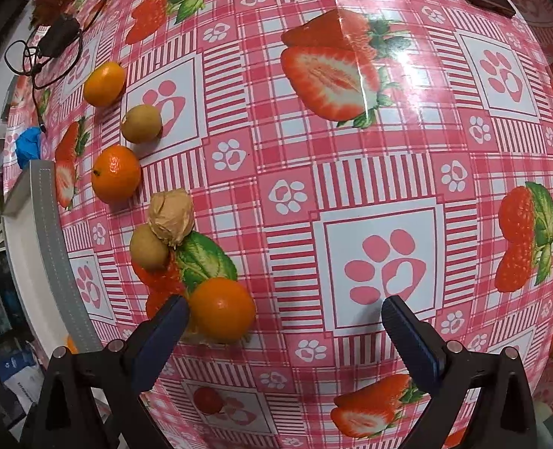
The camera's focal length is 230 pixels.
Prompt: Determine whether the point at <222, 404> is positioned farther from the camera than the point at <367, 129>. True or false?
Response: true

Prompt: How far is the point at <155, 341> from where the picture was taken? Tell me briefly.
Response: Somewhere near 7.2 centimeters.

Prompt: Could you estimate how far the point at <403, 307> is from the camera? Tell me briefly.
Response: The depth is 8.9 centimeters.

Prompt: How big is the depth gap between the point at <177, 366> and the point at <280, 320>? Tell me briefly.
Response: Roughly 2.4 centimeters farther from the camera.

